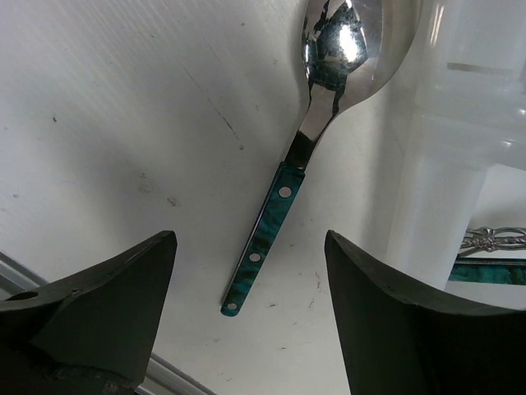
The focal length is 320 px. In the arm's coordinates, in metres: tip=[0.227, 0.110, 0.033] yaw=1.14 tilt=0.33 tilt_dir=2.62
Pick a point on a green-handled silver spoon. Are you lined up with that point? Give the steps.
Green-handled silver spoon: at (271, 223)
Spot straight below the gripper: (249, 207)
Gap right in the image ≈ 0.011 m
Gap up in the image ≈ -0.005 m
Image right, in the arm's axes = (cos(yaw), sin(yaw)) = (cos(1.14), sin(1.14)) = (0.418, 0.909)
Image up, in the arm's axes = (-sin(yaw), cos(yaw)) = (-0.909, 0.418)
Move = gap right · image right + gap up · image up = 0.011 · (0.418, 0.909) + (-0.005) · (-0.909, 0.418) = (0.009, 0.008) m
Goal = tip + move = (0.227, 0.110) + (0.009, 0.008) = (0.236, 0.118) m
Length of the move = √(0.009² + 0.008²) = 0.012 m
Lined up (within 0.02 m)? 0.012 < 0.02, so yes
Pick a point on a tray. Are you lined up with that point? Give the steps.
Tray: at (444, 165)
Spot straight below the gripper: (249, 207)
Gap right in the image ≈ 0.071 m
Gap up in the image ≈ 0.044 m
Image right, in the arm's axes = (cos(yaw), sin(yaw)) = (cos(1.14), sin(1.14)) = (0.418, 0.909)
Image up, in the arm's axes = (-sin(yaw), cos(yaw)) = (-0.909, 0.418)
Move = gap right · image right + gap up · image up = 0.071 · (0.418, 0.909) + 0.044 · (-0.909, 0.418) = (-0.010, 0.083) m
Goal = tip + move = (0.227, 0.110) + (-0.010, 0.083) = (0.217, 0.193) m
Length of the move = √((-0.010)² + 0.083²) = 0.084 m
Lined up (within 0.02 m)? 0.084 ≥ 0.02, so no
